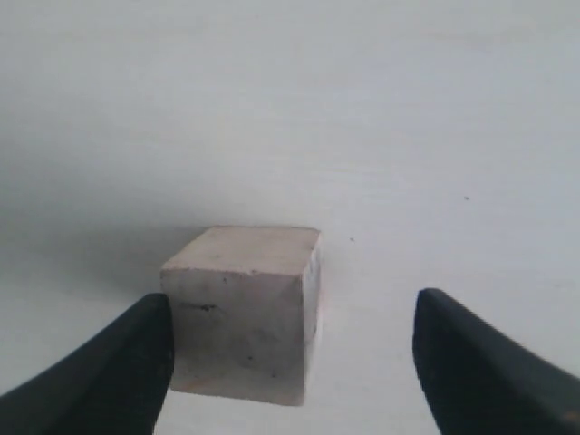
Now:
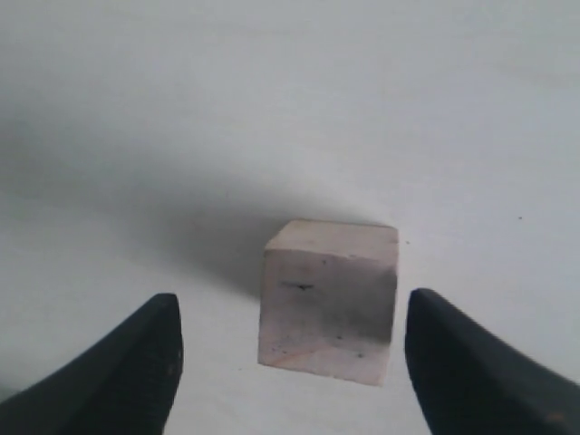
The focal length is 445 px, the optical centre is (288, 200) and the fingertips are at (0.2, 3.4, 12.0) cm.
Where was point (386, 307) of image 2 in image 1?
[294, 324]
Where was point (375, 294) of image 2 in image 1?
[281, 311]
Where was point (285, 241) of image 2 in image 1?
[188, 257]
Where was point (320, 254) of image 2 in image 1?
[219, 271]
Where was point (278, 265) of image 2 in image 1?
[177, 285]
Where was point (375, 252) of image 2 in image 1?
[283, 263]
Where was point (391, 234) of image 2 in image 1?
[309, 238]
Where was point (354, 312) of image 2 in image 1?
[262, 330]
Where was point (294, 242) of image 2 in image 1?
[198, 258]
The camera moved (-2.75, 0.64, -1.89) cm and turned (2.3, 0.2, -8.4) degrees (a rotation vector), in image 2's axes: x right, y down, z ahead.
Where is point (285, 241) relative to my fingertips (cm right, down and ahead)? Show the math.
Same point in image 1: (188, 257)
Lens distortion: small
With the camera's turn undone = (188, 257) rotated by (-2.3, -0.2, 8.4) degrees = (177, 260)
Disparity in x = 177 - 285 = -108 px
Pixels from centre = 177 - 288 = -111 px
Depth = (focal length × move right - pixels from centre × move ahead) / disparity = (445 × (-2.75) - (-111) × (-1.89)) / (-108) = (-1223.75 - 209.79) / (-108) = -1433.54 / (-108) = 13.3 cm
Right of the camera = (x - centre x) × depth / focal length = (285 - 288) × 13.3 / 445 = -0.1 cm
Down from the camera = (y - centre y) × depth / focal length = (241 - 200) × 13.3 / 445 = 1.2 cm
Offset = (right, down, depth) - fingertips = (-0.1, 1.2, 13.3) - (0.2, 3.4, 12.0) = (-0.3, -2.2, 1.3) cm
Would closing now pinch that exact spot? no
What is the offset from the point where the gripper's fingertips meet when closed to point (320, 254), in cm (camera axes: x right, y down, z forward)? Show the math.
Same point in image 1: (219, 271)
Lens distortion: small
With the camera's turn undone = (219, 271) rotated by (-2.3, -0.2, 8.4) degrees = (206, 278)
Disparity in x = 206 - 320 = -114 px
Pixels from centre = 206 - 288 = -82 px
Depth = (focal length × move right - pixels from centre × move ahead) / disparity = (445 × (-2.75) - (-82) × (-1.89)) / (-114) = (-1223.75 - 154.98) / (-114) = -1378.73 / (-114) = 12.1 cm
Right of the camera = (x - centre x) × depth / focal length = (320 - 288) × 12.1 / 445 = 0.9 cm
Down from the camera = (y - centre y) × depth / focal length = (254 - 200) × 12.1 / 445 = 1.5 cm
Offset = (right, down, depth) - fingertips = (0.9, 1.5, 12.1) - (0.2, 3.4, 12.0) = (0.7, -1.9, 0.1) cm
Would closing now pinch that exact spot? maybe
